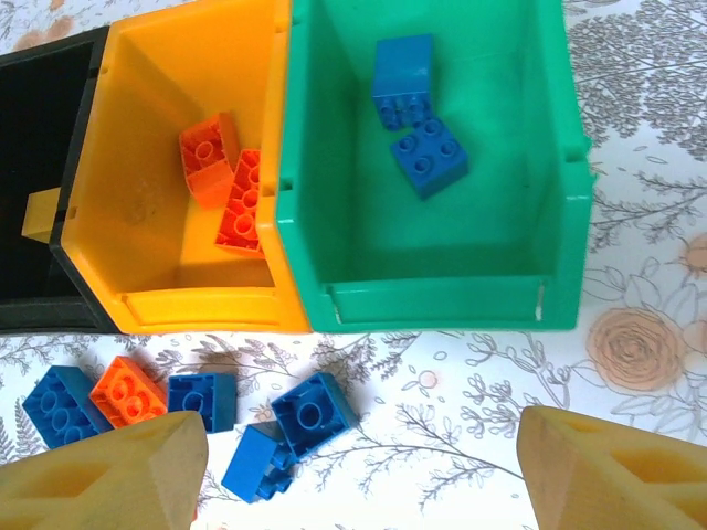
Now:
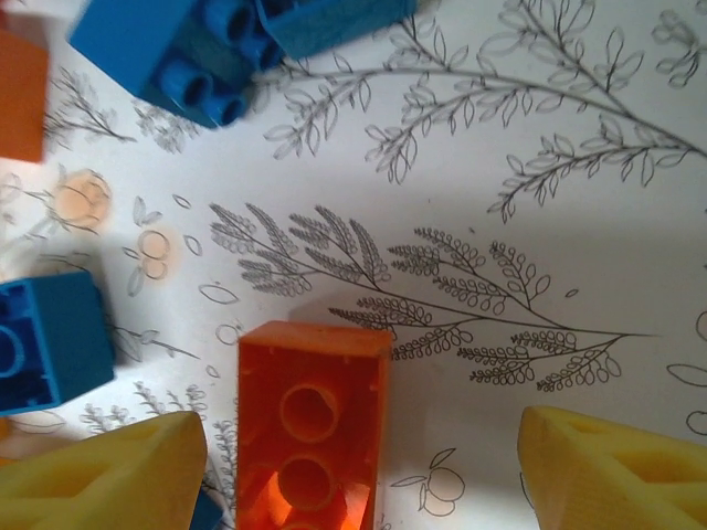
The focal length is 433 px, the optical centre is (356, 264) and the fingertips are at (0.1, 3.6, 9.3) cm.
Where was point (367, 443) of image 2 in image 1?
out of view
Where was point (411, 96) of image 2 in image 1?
[367, 460]
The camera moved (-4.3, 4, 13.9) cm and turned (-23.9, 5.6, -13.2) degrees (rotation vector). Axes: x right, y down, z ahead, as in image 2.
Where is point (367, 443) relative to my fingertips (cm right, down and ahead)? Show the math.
Match in image 1: out of view, so can't triangulate
Depth by eye ≈ 9.7 cm
Right of the camera = (x - centre x) × depth / focal length = (367 - 356) × 9.7 / 433 = 0.2 cm
Down from the camera = (y - centre y) × depth / focal length = (443 - 264) × 9.7 / 433 = 4.0 cm
From the fingertips = (right, down, depth) - fingertips = (0.2, 4.0, 9.7) - (0.1, 3.6, 9.3) = (0.1, 0.4, 0.4) cm
Between the fingers? yes
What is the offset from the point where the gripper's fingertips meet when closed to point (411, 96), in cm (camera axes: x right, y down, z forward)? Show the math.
Match in image 1: (367, 460)
Lens distortion: small
Corrected for the turn = (367, 460) rotated by (23.9, -5.6, 13.2) degrees = (304, 262)
Disparity in y = 262 - 96 = 166 px
Pixels from centre = 262 - 264 = -2 px
Depth = (focal length × move down - pixels from centre × move ahead) / disparity = (433 × 4 - (-2) × 13.9) / 166 = (1732 - (-27.8)) / 166 = 1759.8 / 166 = 10.6 cm
Right of the camera = (x - centre x) × depth / focal length = (411 - 356) × 10.6 / 433 = 1.3 cm
Down from the camera = (y - centre y) × depth / focal length = (96 - 264) × 10.6 / 433 = -4.1 cm
From the fingertips = (right, down, depth) - fingertips = (1.3, -4.1, 10.6) - (0.1, 3.6, 9.3) = (1.2, -7.7, 1.3) cm
Between the fingers? no
